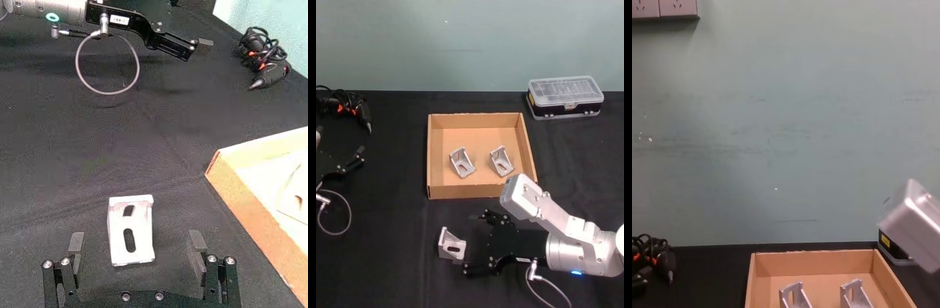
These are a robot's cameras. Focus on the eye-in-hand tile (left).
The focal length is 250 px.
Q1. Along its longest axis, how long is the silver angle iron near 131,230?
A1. 5.5 centimeters

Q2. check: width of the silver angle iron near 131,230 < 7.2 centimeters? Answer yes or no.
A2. yes

